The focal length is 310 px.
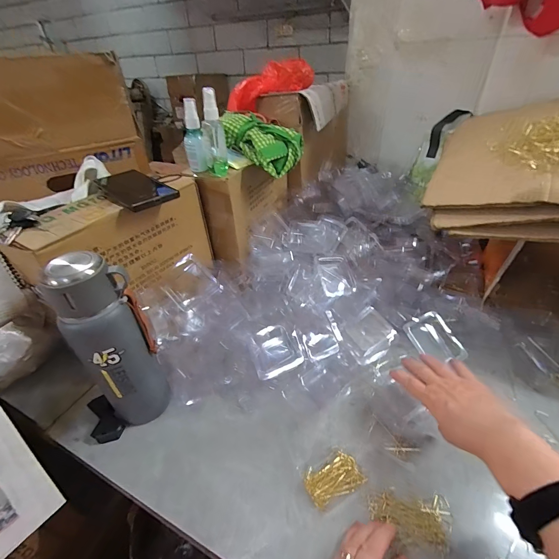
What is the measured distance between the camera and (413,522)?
358 millimetres

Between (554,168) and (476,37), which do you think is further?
(476,37)

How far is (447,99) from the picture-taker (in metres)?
0.85

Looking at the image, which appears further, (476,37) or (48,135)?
(476,37)

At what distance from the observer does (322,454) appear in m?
0.42

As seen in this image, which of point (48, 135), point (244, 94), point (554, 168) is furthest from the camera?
point (244, 94)

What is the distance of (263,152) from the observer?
1.869ft

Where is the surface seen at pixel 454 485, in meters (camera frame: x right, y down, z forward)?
(0.222, 0.260, 0.386)

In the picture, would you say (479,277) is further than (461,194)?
Yes

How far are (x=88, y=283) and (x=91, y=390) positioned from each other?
0.29 m

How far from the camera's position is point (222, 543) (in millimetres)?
357

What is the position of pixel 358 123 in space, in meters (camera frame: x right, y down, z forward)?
(0.259, -0.508, 0.996)

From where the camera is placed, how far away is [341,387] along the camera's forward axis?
0.50 meters

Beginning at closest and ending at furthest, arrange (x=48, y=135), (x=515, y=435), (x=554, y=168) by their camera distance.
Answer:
(x=515, y=435) < (x=554, y=168) < (x=48, y=135)

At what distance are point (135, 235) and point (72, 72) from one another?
12.82 inches

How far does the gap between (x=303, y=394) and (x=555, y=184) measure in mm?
503

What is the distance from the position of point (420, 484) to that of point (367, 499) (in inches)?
2.86

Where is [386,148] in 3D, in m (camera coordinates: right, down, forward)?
(0.348, -0.428, 0.995)

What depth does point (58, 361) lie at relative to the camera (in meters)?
0.58

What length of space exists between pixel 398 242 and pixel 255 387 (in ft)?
1.65

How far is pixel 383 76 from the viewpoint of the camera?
897 millimetres

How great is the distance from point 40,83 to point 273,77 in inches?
18.40

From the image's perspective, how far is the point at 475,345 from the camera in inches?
21.77
